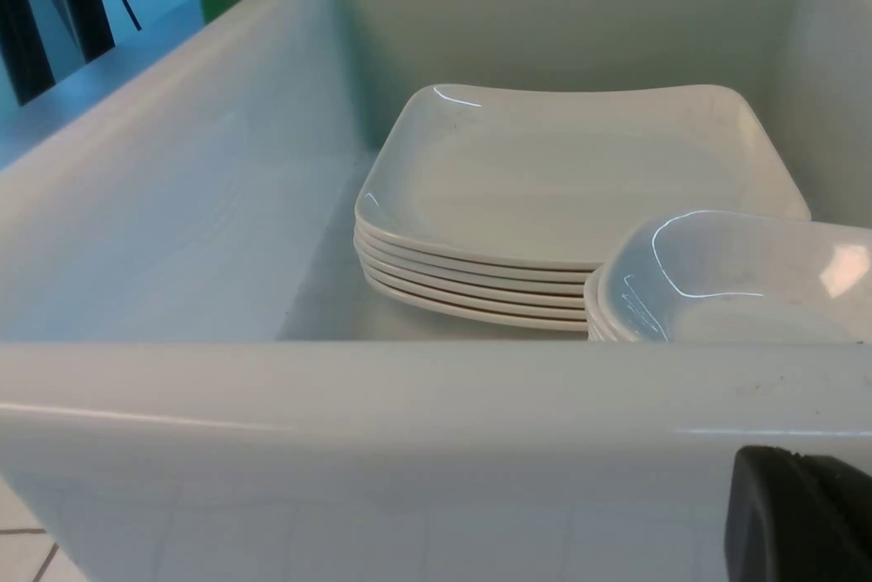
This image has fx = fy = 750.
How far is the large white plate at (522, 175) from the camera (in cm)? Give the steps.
Physical span ≈ 24.0 cm
Edge pixels: (369, 177), (791, 178)
Span in pixels = √((791 - 369)² + (178 - 177)²) = 422 px
Depth = focal length · physical span / span in pixels = 750 · 24.0 / 422 = 42.7 cm
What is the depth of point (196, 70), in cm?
33.8
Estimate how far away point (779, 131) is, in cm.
55.7
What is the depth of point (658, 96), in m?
0.53
